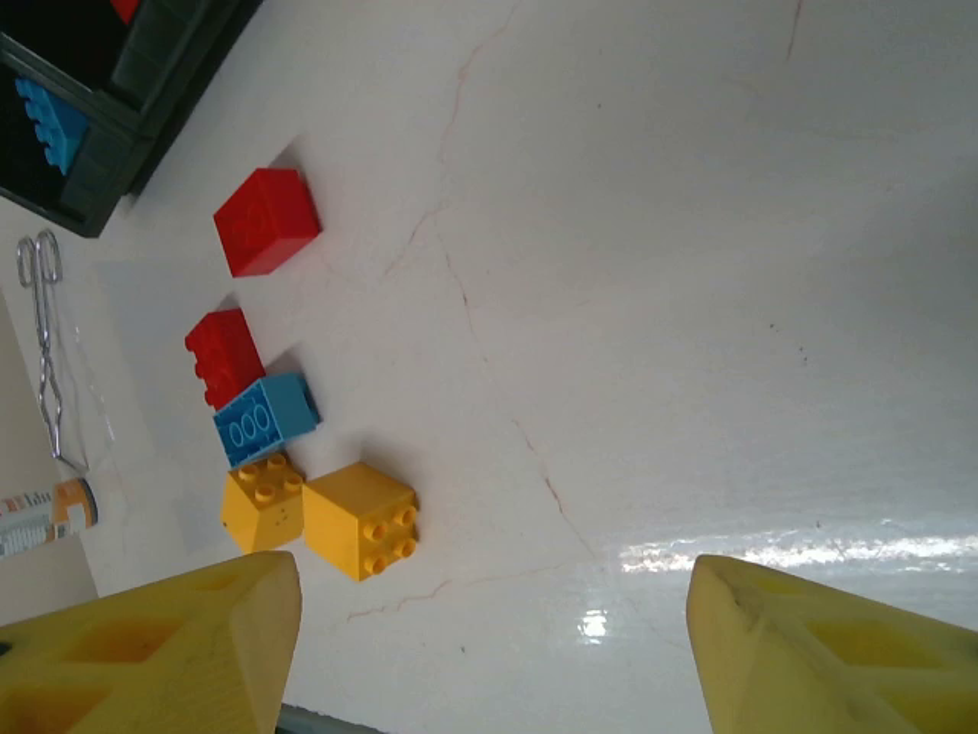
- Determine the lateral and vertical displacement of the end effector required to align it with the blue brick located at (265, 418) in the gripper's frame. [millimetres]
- 113 mm to the left, 84 mm down.
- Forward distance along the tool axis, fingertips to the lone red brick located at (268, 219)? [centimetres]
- 18.3 cm.
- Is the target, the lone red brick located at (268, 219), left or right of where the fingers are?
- Left.
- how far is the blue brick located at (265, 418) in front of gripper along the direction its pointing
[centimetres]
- 18.4 cm.
